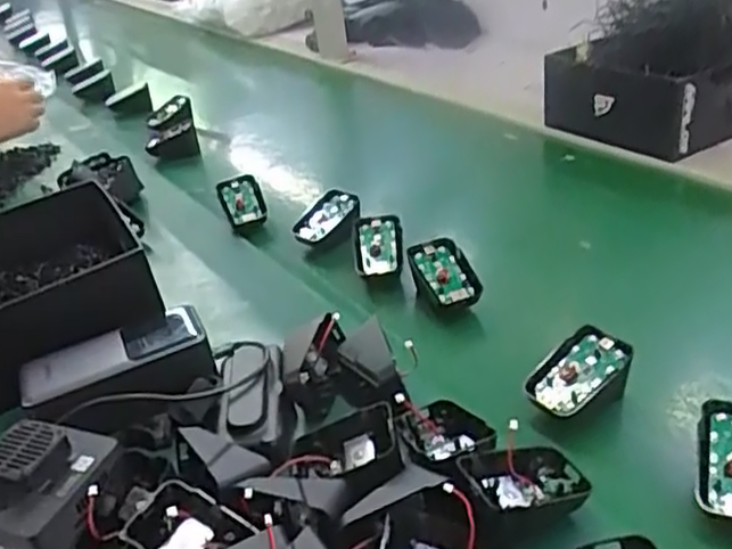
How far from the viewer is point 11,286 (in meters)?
0.710

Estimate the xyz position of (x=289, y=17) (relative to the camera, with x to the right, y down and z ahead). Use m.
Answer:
(-0.174, -0.585, 1.741)

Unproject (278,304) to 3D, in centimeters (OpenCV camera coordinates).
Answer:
(-8.2, 2.8, 72.3)

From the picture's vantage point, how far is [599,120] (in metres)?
0.894

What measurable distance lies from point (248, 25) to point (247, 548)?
153.9cm

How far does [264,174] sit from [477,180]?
446 millimetres

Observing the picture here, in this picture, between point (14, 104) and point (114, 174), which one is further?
point (14, 104)

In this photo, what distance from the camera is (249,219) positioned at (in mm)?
813

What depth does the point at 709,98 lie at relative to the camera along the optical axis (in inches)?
32.60

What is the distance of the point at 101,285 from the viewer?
598 mm

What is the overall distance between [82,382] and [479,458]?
0.910ft

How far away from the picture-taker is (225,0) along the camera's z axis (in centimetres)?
175.8

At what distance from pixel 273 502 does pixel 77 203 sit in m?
0.411

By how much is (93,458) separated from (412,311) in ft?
0.956

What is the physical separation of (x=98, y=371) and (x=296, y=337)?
0.142 meters

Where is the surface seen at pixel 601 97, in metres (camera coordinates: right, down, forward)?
(0.270, -0.203, 0.885)

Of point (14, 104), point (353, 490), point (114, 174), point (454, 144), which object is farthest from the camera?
point (454, 144)

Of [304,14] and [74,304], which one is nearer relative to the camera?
[74,304]

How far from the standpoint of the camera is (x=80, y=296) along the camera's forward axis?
59.5cm

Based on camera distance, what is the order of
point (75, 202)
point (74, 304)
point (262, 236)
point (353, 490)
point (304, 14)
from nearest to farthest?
point (353, 490)
point (74, 304)
point (75, 202)
point (262, 236)
point (304, 14)

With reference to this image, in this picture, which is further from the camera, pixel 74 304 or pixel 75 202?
pixel 75 202

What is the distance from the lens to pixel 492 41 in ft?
5.210

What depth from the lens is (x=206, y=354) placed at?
56.3 centimetres
